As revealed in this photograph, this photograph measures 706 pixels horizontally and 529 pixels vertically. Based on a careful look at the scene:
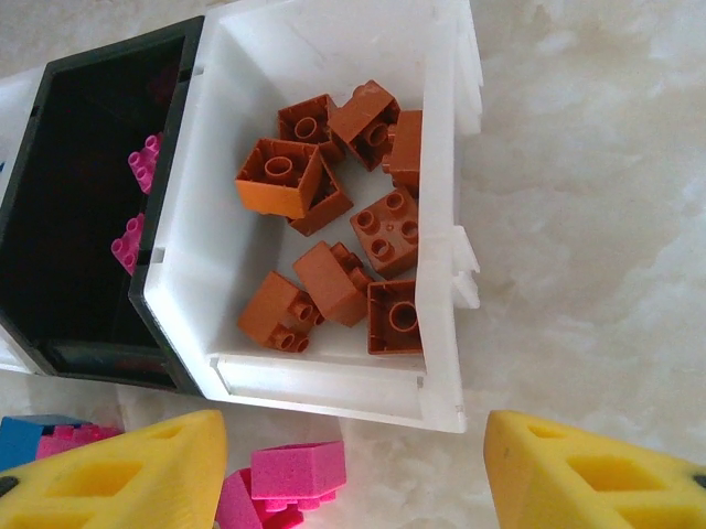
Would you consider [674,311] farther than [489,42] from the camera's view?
No

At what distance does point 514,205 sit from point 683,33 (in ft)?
0.35

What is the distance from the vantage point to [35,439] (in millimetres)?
243

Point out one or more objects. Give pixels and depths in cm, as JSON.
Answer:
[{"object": "blue lego", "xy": [24, 432], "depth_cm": 24.7}]

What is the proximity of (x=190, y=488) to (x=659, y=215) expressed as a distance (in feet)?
0.65

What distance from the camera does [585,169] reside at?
197mm

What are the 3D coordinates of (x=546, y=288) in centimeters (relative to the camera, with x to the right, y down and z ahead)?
(8.5, 0.8, 19.0)

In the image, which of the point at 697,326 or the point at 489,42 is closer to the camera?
the point at 697,326

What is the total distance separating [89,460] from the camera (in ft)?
0.23

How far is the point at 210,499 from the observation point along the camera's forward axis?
8.4 cm

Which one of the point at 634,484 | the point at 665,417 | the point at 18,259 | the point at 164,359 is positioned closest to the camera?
the point at 634,484

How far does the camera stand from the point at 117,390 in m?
0.27

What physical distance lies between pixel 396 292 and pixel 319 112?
4.37 inches

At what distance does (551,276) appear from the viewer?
0.624 ft

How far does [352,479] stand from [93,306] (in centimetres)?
18.5

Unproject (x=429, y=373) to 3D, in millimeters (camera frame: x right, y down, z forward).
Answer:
(26, 35, 147)

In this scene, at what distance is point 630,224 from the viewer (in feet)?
0.60

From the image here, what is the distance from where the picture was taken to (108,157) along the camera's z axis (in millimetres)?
273
